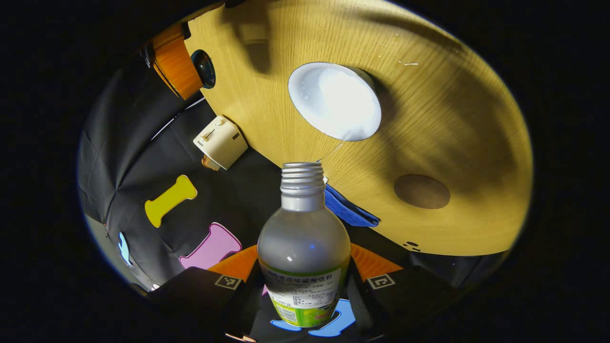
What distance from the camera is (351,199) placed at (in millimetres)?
388

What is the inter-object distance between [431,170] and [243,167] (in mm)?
578

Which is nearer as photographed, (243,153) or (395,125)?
(395,125)

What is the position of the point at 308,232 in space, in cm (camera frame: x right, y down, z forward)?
(0.2, 3.5, 7.4)

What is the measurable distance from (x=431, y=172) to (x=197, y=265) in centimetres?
63.6

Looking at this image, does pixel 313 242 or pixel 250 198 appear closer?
pixel 313 242

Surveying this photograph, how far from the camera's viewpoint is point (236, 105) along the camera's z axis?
0.335 m

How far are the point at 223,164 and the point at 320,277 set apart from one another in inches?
22.04

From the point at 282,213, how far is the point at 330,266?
0.147 feet

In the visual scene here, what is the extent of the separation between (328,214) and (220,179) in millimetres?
545

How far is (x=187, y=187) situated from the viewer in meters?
0.470

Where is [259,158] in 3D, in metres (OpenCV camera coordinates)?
(-0.177, -0.072, 0.593)

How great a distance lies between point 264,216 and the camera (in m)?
0.465

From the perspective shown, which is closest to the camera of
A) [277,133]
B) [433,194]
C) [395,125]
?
[395,125]

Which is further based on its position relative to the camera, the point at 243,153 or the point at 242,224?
the point at 243,153

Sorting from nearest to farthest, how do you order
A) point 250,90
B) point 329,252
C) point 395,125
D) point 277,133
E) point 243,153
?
point 329,252, point 395,125, point 250,90, point 277,133, point 243,153

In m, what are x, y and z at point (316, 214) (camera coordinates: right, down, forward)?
(0.007, 0.026, 0.082)

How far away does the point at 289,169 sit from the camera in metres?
0.084

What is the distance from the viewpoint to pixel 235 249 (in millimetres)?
380

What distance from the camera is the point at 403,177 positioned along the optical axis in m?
0.188

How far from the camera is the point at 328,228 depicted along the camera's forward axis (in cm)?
7.9

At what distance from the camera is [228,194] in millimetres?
488

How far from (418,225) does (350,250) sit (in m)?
0.320
